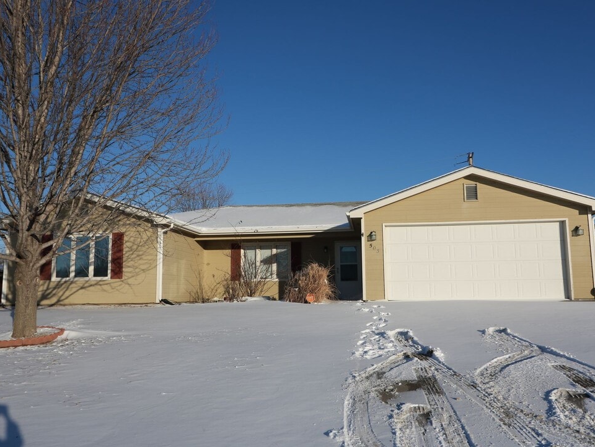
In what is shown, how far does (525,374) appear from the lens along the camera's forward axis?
4612mm

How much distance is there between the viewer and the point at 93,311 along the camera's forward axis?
434 inches

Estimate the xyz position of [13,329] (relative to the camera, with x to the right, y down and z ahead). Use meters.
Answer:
(-4.10, 1.53, 7.15)

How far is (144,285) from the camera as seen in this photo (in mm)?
12875

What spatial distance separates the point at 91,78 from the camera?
23.1 feet

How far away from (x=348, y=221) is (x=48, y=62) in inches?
383

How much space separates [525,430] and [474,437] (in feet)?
1.27

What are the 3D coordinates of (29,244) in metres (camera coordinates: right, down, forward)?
(-3.83, 0.30, 7.09)

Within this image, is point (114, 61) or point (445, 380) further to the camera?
point (114, 61)

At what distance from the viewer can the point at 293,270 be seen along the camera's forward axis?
15471 millimetres

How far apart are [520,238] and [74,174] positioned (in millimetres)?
9713

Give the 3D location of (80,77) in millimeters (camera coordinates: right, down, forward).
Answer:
(-3033, -2044, 6938)

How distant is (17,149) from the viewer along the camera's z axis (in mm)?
6685

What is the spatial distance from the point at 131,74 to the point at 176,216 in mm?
9891

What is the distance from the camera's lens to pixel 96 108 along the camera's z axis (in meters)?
7.04

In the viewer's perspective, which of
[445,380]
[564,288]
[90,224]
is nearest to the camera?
[445,380]

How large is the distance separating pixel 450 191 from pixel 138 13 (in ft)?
26.7

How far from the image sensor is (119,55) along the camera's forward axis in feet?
23.0

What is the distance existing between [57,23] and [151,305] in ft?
24.3

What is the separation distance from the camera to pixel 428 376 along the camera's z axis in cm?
467

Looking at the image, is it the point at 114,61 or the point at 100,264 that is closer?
the point at 114,61

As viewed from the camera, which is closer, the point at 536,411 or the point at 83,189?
the point at 536,411

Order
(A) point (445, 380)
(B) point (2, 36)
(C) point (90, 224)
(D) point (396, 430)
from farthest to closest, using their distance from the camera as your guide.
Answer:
(C) point (90, 224) → (B) point (2, 36) → (A) point (445, 380) → (D) point (396, 430)
